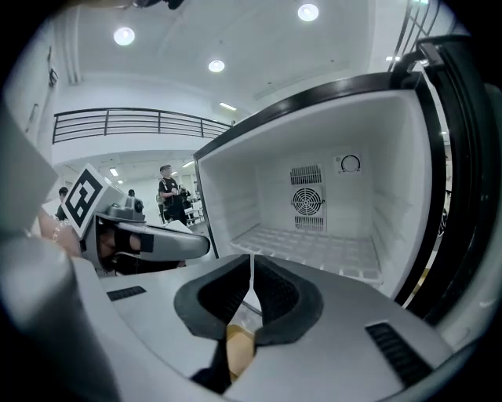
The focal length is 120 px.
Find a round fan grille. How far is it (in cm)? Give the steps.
Location: (307, 201)
Endpoints: (292, 202), (321, 202)
Apparent span = 321 - 292 = 29 px
Actual span ≈ 8.0 cm
Distance from the camera = focal length × actual span / apparent span = 120 × 8.0 / 29 = 33.1 cm
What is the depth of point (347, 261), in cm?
17.4
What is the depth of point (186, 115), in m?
3.11
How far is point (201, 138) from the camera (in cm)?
368.4
